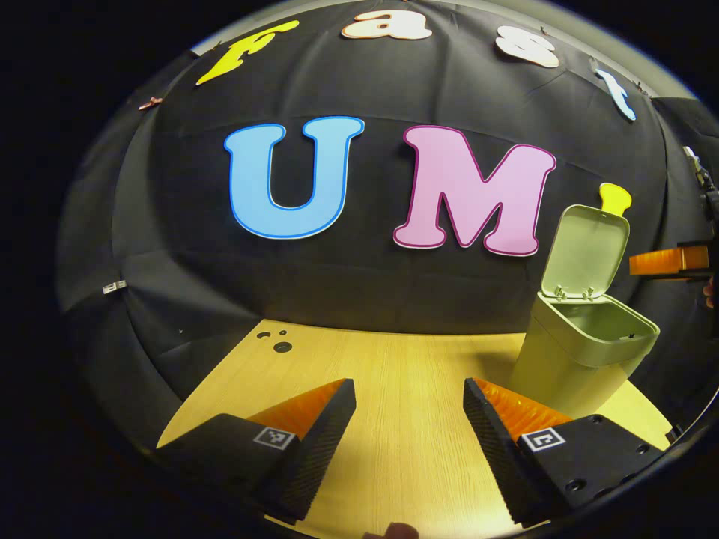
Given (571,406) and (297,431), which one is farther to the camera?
(571,406)

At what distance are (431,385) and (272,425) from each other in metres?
0.47

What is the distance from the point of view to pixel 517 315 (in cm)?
55.1

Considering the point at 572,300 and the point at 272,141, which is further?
the point at 272,141

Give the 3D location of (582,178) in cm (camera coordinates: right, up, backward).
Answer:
(54.0, 27.7, -36.3)

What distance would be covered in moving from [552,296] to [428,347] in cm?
36.7

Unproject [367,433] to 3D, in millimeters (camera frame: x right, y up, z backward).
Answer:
(-6, -333, -337)

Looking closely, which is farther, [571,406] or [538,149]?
[538,149]

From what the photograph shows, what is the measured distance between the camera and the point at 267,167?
1.531 feet

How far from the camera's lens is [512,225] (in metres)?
0.46

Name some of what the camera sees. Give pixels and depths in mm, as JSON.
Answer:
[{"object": "garbage bin", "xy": [580, 352], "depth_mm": 184}, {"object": "lid", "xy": [587, 251], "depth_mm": 290}, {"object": "table", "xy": [392, 382], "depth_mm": 479}]

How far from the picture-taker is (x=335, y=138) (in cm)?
43.1

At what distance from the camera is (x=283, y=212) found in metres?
0.51

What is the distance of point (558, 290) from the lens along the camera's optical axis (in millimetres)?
333

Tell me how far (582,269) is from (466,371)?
38.1 cm

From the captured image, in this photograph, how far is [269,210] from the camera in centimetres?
50.9

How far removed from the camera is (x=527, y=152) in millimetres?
378

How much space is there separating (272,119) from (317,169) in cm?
19.8
